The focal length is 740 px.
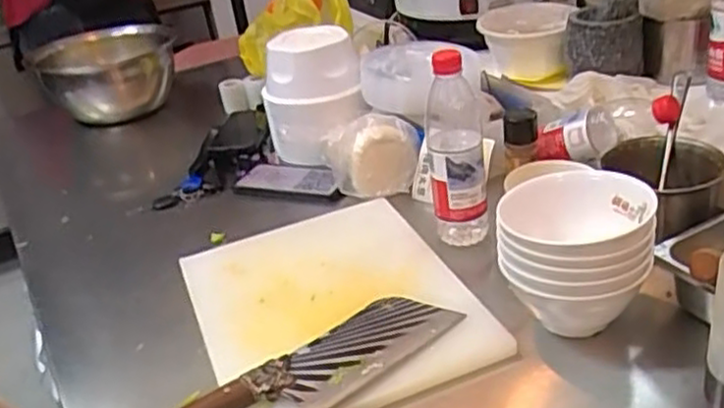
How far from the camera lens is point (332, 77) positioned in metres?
1.128

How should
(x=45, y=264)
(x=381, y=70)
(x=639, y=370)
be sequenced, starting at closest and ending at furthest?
(x=639, y=370) → (x=45, y=264) → (x=381, y=70)

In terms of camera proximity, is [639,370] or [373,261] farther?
[373,261]

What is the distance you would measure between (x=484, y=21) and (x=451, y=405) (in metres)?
0.777

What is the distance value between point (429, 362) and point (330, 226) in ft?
1.052

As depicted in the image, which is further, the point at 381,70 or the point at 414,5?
the point at 414,5

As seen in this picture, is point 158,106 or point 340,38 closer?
point 340,38

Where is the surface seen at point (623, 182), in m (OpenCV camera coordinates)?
(0.257, -0.021, 0.707)

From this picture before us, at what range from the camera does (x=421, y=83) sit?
3.394 feet

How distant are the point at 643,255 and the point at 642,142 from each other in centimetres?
28.7

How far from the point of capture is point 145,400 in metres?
0.727

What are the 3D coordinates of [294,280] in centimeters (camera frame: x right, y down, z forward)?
(-7.5, 8.7, 83.9)

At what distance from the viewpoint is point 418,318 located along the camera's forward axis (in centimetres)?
73.3

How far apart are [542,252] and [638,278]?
92mm

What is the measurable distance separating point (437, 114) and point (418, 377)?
1.365 ft

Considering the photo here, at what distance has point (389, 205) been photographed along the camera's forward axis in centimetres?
96.7

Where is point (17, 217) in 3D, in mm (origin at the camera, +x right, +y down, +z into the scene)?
(-507, 22, 1151)

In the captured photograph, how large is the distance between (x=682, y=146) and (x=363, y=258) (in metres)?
0.396

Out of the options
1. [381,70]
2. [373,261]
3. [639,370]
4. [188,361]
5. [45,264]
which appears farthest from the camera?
[381,70]

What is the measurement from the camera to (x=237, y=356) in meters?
0.732

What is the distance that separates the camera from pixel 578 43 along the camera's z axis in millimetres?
1112

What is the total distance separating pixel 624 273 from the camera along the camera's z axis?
0.626 meters

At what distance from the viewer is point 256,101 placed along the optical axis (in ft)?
4.445
